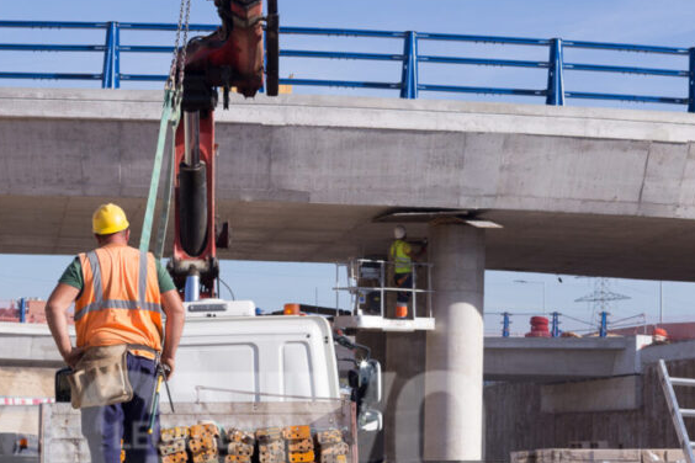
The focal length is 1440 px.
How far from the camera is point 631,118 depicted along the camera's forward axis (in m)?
22.7

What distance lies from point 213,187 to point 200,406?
7093mm

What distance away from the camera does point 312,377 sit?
38.7 feet

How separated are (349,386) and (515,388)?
122 ft

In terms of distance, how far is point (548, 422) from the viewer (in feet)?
148

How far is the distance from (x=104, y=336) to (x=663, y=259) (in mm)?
21362

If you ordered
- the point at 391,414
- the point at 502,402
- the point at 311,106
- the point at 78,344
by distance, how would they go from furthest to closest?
1. the point at 502,402
2. the point at 391,414
3. the point at 311,106
4. the point at 78,344

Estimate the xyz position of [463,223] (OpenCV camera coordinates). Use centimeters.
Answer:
(194, -14, 2441)

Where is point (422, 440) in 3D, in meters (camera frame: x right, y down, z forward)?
(1.41, 4.00, 28.11)

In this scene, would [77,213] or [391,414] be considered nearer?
[77,213]

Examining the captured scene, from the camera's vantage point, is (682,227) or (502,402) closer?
(682,227)

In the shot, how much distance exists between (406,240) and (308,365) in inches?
561

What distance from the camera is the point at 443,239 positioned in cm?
2470

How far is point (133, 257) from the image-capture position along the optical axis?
7754mm

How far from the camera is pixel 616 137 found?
22.7 meters

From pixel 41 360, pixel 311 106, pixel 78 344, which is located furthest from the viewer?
pixel 41 360

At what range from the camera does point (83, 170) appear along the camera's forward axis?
22.0 meters

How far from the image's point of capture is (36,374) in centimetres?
6398

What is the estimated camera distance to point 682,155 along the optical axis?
903 inches

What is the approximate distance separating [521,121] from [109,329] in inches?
618

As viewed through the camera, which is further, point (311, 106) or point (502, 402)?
point (502, 402)

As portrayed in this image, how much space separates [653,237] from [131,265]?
18726 millimetres

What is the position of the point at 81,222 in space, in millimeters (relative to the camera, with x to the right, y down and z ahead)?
(-4566, -154, 24585)
